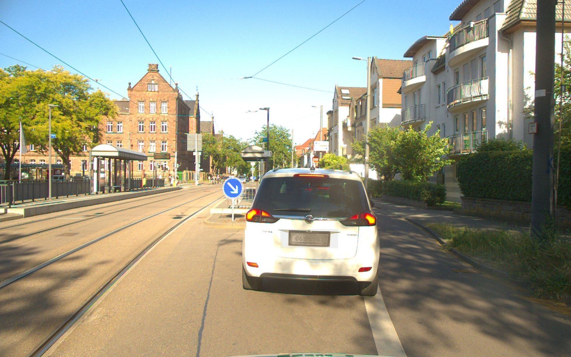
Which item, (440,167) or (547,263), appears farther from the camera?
(440,167)

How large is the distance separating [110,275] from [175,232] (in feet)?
18.4

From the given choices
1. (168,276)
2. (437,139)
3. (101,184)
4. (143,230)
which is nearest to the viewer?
(168,276)

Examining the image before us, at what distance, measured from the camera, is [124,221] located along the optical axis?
16.3m

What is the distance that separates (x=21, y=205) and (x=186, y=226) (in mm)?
8907

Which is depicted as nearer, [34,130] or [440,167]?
[440,167]

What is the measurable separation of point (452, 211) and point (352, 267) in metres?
16.8

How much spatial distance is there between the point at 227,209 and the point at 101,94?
4410cm

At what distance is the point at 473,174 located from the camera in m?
18.1

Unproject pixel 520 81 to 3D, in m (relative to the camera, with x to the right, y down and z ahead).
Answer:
(11.45, -4.45, 23.89)

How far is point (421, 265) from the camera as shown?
8.89 m

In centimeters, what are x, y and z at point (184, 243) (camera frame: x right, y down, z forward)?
(-243, 149, 1100)

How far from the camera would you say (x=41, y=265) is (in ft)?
27.1

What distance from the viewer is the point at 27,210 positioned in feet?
56.7

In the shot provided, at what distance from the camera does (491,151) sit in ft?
56.9

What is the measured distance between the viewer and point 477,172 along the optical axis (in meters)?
17.7

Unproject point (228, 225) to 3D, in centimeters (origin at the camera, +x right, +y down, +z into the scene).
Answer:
(-185, 142, 1449)

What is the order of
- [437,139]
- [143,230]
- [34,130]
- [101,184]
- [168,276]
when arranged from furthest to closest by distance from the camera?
[34,130], [101,184], [437,139], [143,230], [168,276]

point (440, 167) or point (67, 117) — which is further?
point (67, 117)

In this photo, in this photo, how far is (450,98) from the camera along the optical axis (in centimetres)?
2879

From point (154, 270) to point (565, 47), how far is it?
822cm

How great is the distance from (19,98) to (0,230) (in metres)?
47.6

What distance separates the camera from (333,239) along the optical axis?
19.3 ft
